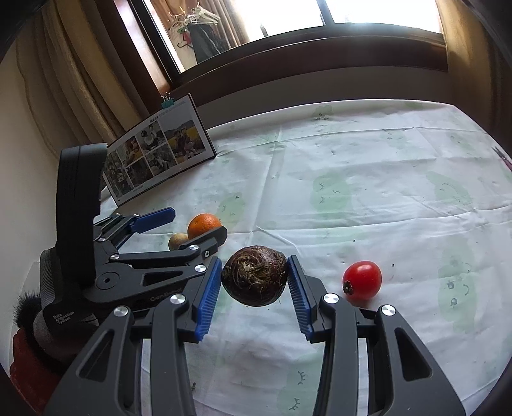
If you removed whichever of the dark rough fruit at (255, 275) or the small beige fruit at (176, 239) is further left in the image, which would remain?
the dark rough fruit
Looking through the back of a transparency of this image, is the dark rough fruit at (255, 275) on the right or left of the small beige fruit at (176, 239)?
left
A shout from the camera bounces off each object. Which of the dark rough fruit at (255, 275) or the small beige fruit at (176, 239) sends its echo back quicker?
the dark rough fruit
